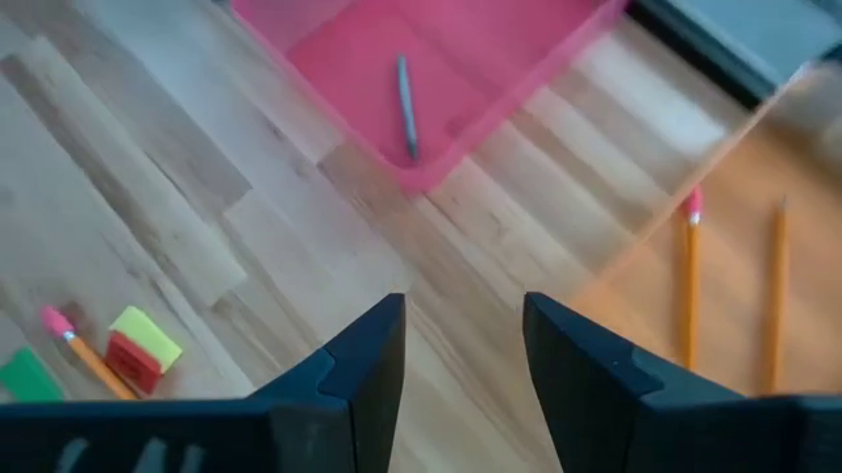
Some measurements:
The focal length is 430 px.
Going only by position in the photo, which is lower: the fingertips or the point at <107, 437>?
the point at <107, 437>
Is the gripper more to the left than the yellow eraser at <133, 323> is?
no
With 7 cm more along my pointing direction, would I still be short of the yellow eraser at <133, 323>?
yes
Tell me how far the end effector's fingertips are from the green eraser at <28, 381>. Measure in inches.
~13.4 in
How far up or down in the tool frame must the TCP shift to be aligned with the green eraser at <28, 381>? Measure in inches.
down: 5.3 in
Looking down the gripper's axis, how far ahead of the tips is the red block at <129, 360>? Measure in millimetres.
~140 mm
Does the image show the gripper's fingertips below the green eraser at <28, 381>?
no
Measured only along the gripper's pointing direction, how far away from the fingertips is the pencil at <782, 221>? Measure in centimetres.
~20.2 cm
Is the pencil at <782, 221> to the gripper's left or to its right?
right
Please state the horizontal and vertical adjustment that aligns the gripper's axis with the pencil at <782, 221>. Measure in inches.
right: 9.8 in and down: 1.7 in
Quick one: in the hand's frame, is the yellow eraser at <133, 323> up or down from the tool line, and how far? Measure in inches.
down: 4.0 in
